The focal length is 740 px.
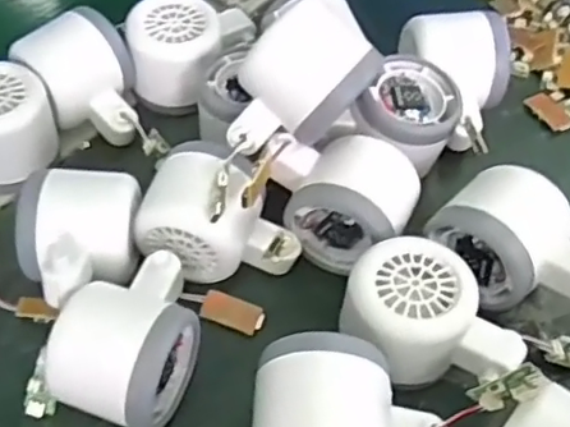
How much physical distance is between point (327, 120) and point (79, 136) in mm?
166

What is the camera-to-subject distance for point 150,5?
452 mm

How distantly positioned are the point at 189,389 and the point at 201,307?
0.045 metres

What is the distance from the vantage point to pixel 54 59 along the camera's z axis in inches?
16.70

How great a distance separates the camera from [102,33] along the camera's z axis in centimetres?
43.3

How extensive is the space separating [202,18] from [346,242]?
16.9 centimetres

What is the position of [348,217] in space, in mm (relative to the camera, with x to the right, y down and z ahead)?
(31, 3, 373)

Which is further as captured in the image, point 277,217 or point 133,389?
point 277,217

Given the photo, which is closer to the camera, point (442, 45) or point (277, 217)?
point (277, 217)

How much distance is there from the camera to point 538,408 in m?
0.301

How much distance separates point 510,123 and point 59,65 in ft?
0.922

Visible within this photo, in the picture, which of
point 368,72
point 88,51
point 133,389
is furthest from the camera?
point 88,51

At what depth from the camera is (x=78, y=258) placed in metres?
0.341

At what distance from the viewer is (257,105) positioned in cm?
38.5

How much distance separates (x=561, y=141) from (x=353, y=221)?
17.7 centimetres

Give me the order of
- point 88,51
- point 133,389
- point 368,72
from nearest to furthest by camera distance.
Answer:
point 133,389, point 368,72, point 88,51

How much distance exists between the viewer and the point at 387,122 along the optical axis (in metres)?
0.407

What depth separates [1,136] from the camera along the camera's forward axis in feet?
1.289

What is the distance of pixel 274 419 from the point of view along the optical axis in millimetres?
307

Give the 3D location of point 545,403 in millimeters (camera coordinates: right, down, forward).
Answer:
(104, 77, 302)

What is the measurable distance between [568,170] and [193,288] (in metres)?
0.241

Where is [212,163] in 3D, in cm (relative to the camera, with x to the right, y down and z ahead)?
(-3.7, -2.5, 37.0)
